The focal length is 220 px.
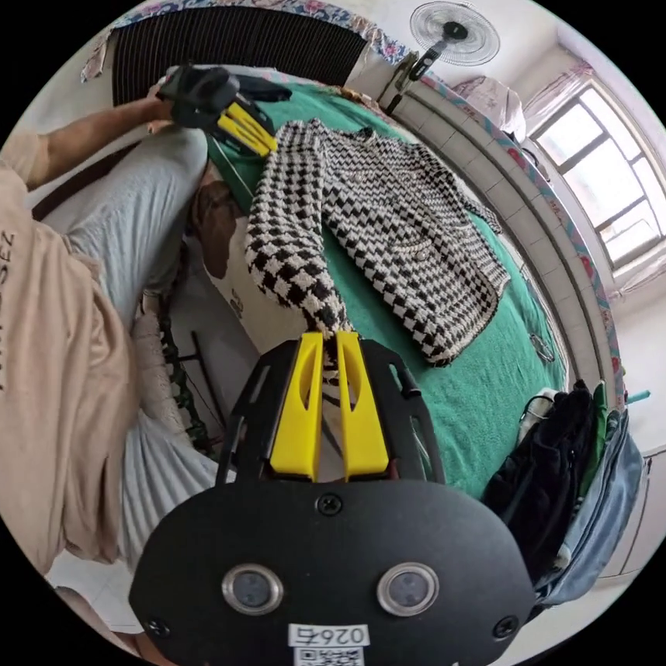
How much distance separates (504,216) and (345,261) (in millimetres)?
1537

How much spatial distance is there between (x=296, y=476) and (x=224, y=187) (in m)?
0.42

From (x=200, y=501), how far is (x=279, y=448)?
0.03 meters

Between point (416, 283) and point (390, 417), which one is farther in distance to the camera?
point (416, 283)

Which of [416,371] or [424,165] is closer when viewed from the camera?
[416,371]

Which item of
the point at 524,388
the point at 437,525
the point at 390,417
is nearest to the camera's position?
the point at 437,525

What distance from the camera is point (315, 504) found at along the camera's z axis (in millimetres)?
44

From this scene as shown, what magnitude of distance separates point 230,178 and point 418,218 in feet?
1.25

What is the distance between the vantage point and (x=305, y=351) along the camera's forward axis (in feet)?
0.34

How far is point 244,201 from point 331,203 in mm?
140

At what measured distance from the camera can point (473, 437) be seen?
1.027ft

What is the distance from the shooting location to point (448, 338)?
0.998ft

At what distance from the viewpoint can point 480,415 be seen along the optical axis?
335mm

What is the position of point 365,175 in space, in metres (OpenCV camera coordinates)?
(0.074, -0.363, 0.427)

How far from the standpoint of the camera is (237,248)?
0.29 metres

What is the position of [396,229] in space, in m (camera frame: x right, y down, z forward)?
(0.120, -0.199, 0.381)

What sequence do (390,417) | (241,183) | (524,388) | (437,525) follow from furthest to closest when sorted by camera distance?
(524,388) → (241,183) → (390,417) → (437,525)

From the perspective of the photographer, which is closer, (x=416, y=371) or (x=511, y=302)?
(x=416, y=371)

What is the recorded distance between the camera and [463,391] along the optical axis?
332 mm

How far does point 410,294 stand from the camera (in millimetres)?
328

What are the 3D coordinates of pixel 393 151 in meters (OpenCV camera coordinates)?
(0.178, -0.542, 0.506)

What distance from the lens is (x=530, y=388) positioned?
442 millimetres

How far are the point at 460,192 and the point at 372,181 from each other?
37.1 centimetres
